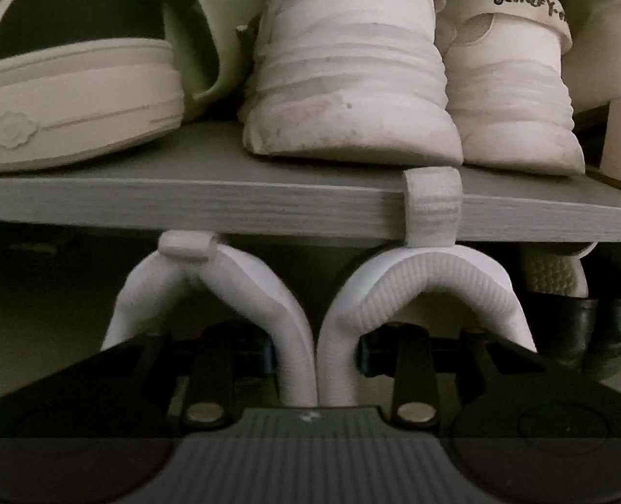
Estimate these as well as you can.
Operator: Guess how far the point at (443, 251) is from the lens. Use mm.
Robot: Estimated at 95 millimetres.
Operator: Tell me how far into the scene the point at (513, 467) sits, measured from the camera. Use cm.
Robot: 4 centimetres, roughly.
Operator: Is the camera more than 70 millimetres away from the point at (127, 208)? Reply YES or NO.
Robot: YES
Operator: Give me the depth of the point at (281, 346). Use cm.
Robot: I'd say 10 centimetres.
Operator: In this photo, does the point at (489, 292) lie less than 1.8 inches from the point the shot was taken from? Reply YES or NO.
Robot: NO
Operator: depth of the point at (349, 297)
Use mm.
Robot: The depth is 98 millimetres.
